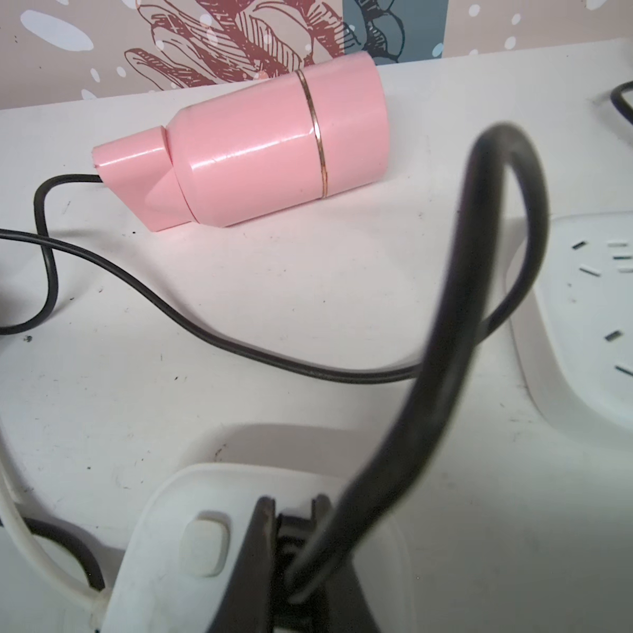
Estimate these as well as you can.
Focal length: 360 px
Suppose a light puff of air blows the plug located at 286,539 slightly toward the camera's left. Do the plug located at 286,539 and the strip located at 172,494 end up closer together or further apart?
Closer together
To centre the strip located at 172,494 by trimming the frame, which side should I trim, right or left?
Right
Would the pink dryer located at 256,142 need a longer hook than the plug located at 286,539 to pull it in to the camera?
Yes
